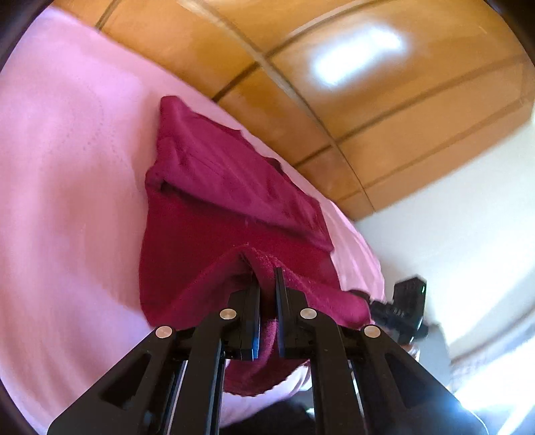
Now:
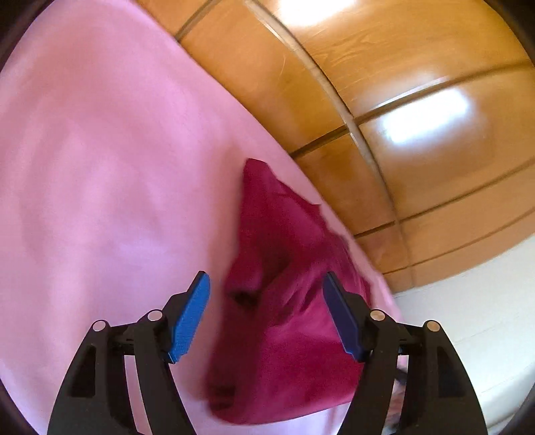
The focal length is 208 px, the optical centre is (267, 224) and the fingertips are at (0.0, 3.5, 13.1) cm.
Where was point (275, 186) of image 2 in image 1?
[188, 111]
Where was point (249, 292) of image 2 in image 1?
[168, 181]
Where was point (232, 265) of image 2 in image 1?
[151, 166]
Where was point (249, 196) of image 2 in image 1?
[164, 120]
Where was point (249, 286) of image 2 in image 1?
[167, 175]
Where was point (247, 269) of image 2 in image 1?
[164, 164]
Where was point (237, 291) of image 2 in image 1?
[157, 181]
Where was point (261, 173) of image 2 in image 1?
[174, 104]
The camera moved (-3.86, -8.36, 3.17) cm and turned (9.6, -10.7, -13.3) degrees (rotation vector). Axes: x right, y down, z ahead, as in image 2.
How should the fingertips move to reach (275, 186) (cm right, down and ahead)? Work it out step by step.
Same point in image 1: (188, 111)
Lens distortion: too large to triangulate
Estimated depth ≈ 25.3 cm
Right of the camera = (x - centre x) · depth / focal length = (275 - 267) · 25.3 / 208 = 1.0 cm
Down from the camera = (y - centre y) · depth / focal length = (186 - 224) · 25.3 / 208 = -4.6 cm
Offset = (right, down, depth) - fingertips = (1.0, -4.6, 25.3) - (0.0, 3.5, 13.1) = (1.0, -8.1, 12.2) cm
Would closing now pinch that exact spot? no
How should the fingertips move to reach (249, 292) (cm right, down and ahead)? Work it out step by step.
Same point in image 1: (168, 181)
Lens distortion: too large to triangulate
Estimated depth ≈ 17.4 cm
Right of the camera ≈ -1.5 cm
Down from the camera ≈ 5.9 cm
Offset = (right, down, depth) - fingertips = (-1.5, 5.9, 17.4) - (0.0, 3.5, 13.1) = (-1.5, 2.4, 4.3) cm
Would closing now pinch that exact spot? no
